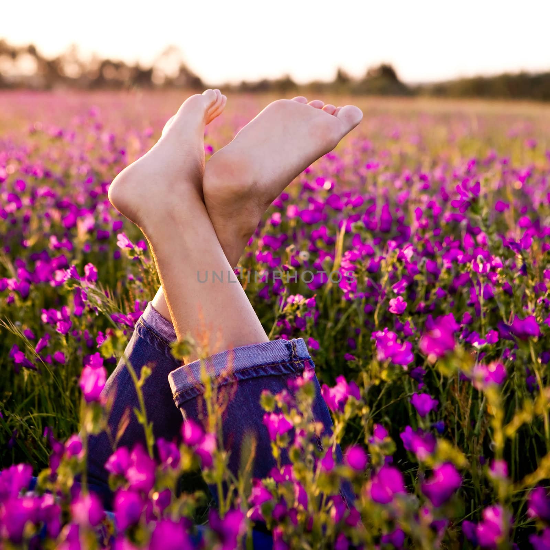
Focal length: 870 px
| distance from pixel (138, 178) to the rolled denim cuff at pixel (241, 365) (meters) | 0.35 |
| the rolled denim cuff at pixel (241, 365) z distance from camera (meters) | 1.04 |
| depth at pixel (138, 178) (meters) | 1.23 |
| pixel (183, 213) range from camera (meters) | 1.18 |
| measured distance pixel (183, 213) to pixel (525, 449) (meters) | 0.58 |
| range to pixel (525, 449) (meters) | 1.23 |
